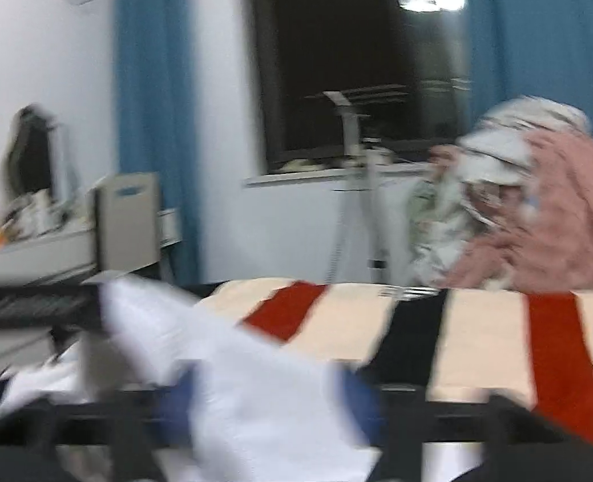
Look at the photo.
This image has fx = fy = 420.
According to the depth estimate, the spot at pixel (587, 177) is 1.0 m from the camera.
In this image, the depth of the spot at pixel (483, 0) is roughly 1.4 m.
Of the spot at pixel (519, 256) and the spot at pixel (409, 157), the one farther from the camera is the spot at pixel (409, 157).
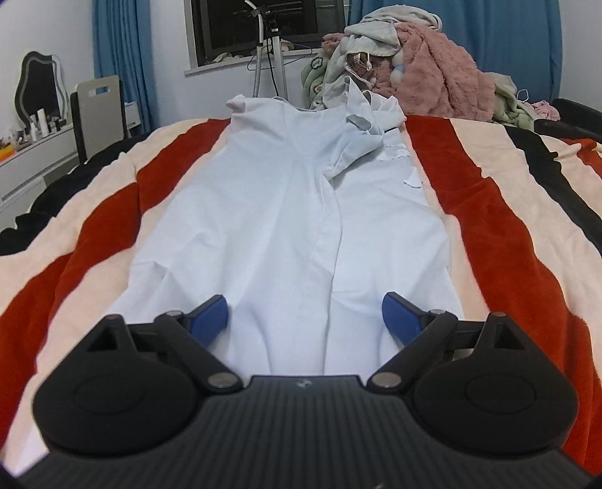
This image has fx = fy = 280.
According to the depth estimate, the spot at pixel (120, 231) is 0.2 m from the camera.
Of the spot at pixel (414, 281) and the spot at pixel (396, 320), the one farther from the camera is the spot at pixel (414, 281).
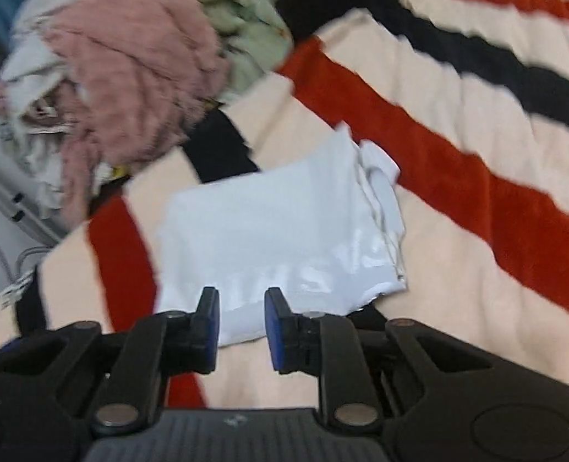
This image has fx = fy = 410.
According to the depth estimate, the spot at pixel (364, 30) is 0.6 m from the camera.
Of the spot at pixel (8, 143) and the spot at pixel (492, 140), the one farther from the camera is the spot at pixel (8, 143).
